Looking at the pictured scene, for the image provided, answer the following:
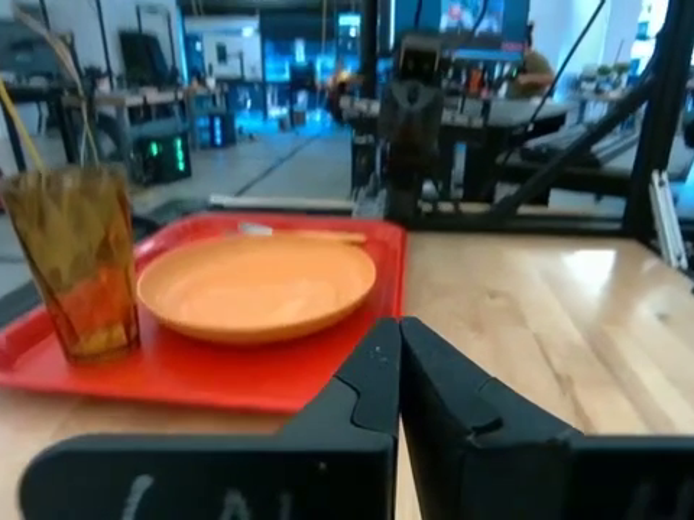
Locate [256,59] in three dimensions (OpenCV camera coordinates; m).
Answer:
(-1.020, -2.260, 5.300)

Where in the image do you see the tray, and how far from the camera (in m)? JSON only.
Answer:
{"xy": [180, 367], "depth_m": 0.399}

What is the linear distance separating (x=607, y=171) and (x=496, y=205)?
0.325m

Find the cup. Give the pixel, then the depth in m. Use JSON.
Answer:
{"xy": [73, 260], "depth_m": 0.361}

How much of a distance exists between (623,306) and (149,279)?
51.1 centimetres

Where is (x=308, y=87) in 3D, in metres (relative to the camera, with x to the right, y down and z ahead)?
(-0.441, -1.984, 5.391)

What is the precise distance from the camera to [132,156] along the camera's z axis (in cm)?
448.2

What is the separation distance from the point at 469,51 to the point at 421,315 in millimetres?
1183

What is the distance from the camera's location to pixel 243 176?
15.125 feet

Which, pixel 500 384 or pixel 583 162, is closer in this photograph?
pixel 500 384

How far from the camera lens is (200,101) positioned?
5290 mm

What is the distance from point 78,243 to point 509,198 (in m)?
0.589

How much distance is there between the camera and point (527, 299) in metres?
0.513

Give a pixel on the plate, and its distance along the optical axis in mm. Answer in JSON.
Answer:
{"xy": [256, 286], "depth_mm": 535}

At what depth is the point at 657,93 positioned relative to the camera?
638 millimetres

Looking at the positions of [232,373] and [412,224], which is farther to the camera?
[412,224]

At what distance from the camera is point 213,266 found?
57.0 centimetres

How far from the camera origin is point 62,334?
0.386 meters

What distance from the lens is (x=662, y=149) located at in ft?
2.146

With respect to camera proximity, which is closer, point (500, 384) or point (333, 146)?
point (500, 384)
